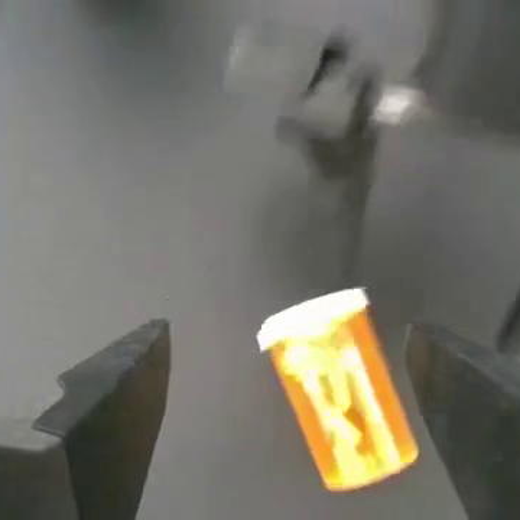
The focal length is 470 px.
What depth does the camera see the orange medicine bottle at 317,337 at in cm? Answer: 18.1 cm
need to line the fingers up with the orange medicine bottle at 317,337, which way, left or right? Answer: right
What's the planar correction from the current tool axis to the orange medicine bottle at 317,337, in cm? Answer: 1.8 cm to the right, 3.3 cm down
